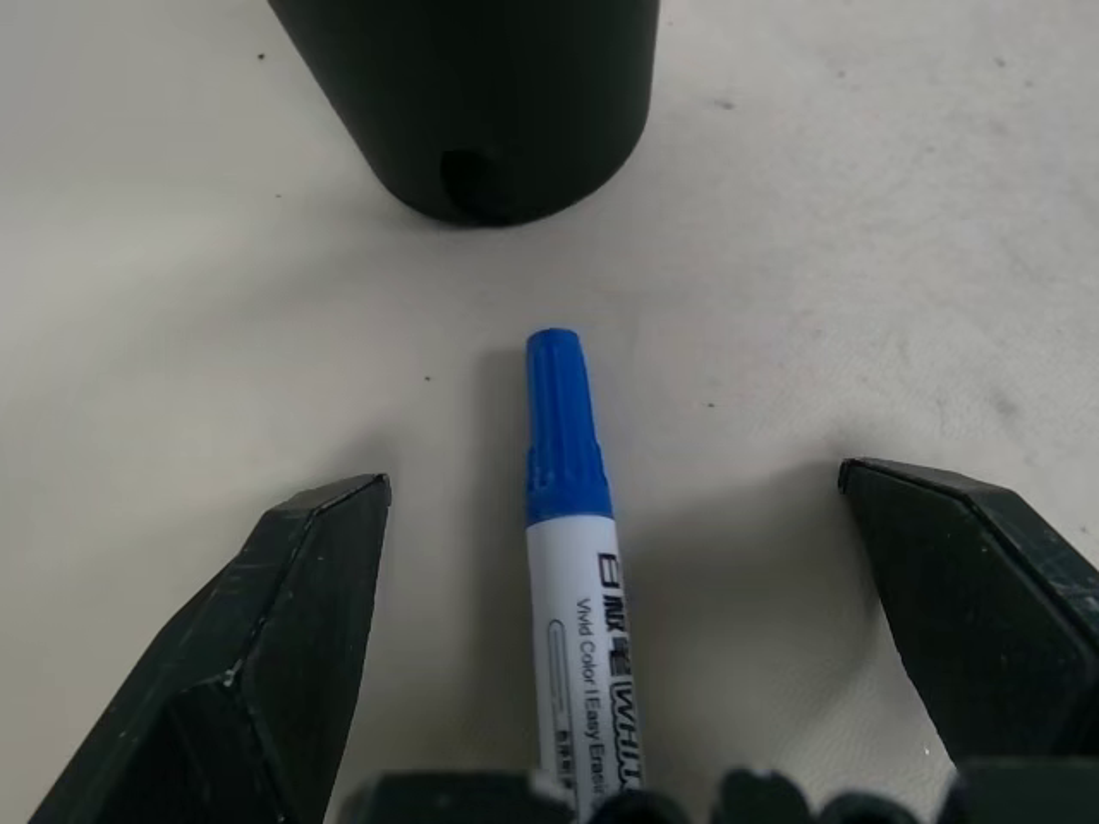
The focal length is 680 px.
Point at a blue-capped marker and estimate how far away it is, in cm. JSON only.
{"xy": [589, 737], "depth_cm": 8.1}
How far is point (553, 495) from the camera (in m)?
0.092
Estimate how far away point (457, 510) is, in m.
0.107
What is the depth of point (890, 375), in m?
0.109
